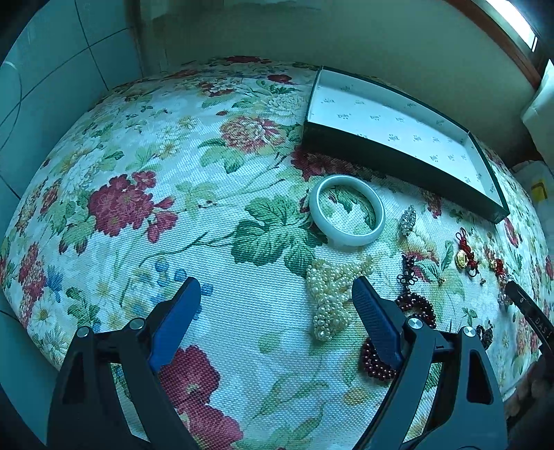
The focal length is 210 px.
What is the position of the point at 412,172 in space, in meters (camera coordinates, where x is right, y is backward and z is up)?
(0.147, -0.193, 0.055)

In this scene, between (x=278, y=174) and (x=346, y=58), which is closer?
(x=278, y=174)

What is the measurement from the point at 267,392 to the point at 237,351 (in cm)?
3.5

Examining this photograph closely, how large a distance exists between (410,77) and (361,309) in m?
0.646

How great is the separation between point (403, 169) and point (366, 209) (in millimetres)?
72

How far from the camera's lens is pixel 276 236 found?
16.2 centimetres

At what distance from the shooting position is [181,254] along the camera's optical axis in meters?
0.147

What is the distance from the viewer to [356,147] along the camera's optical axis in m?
0.192

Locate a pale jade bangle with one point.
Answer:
(346,215)

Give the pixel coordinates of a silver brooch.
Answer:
(409,220)

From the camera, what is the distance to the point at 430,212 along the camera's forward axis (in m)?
0.191

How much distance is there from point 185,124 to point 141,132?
0.065 metres

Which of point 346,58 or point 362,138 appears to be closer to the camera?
point 362,138

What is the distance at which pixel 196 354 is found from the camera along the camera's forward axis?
11.4 cm

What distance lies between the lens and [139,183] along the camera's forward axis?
0.579ft

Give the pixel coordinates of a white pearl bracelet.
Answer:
[332,294]

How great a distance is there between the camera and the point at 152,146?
0.204 metres

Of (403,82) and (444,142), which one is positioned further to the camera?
(403,82)

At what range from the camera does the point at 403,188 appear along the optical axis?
0.202 meters

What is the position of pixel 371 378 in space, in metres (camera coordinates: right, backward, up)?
(0.068, -0.111, -0.111)
